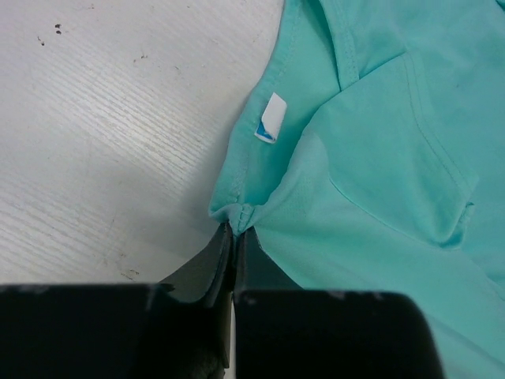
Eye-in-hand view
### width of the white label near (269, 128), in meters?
About 0.013 m.

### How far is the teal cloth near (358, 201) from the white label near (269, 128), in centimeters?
About 8.3 cm.

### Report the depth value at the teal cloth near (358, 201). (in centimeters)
About 22.0 cm.

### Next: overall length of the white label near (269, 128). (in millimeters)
About 30 mm.

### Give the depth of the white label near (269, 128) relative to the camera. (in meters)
About 0.198 m.

